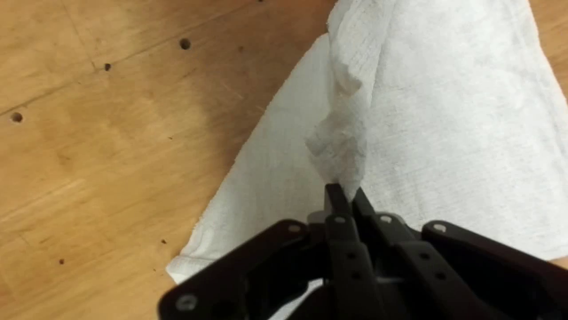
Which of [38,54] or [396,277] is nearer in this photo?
[396,277]

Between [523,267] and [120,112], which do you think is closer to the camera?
[523,267]

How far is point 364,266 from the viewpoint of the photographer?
9.3cm

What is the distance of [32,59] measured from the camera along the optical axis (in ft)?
0.917

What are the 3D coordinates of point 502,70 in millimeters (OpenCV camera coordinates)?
(186, -78, 278)

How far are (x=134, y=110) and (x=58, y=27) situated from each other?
0.093 m

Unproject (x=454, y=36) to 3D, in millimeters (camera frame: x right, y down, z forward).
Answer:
(144, -106, 276)

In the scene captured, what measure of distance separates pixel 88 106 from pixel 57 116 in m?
0.029

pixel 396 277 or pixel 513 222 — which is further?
pixel 513 222

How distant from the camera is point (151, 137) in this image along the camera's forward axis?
0.948ft

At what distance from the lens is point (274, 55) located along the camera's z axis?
0.944 ft

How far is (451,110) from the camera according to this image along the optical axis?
0.278m

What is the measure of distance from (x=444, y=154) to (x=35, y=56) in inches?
14.19

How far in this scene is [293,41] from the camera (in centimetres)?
28.7

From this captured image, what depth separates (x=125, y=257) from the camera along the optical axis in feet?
0.970

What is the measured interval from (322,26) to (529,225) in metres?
0.248

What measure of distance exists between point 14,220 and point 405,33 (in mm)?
380

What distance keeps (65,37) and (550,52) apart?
0.429 meters

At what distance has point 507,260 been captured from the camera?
102 millimetres

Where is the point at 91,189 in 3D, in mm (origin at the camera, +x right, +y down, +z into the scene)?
(-173, 24, 291)

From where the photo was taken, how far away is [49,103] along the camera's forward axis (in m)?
0.284
